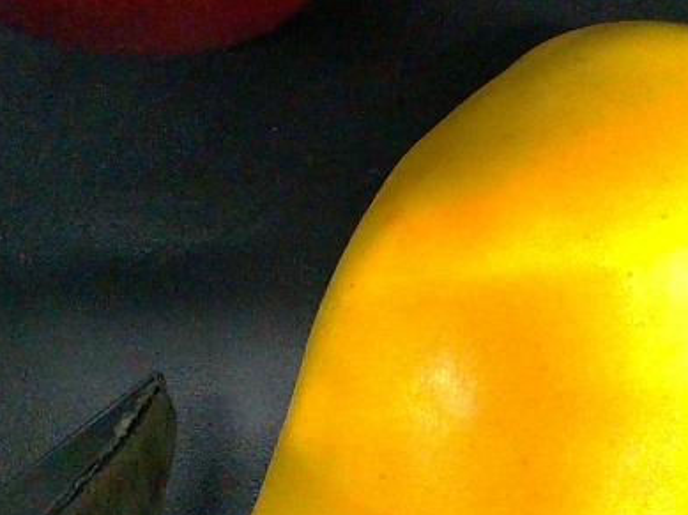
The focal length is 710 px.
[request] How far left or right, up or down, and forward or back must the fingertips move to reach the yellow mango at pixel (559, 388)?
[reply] It needs 0.009 metres to the right, 0.020 metres up and 0.022 metres back.
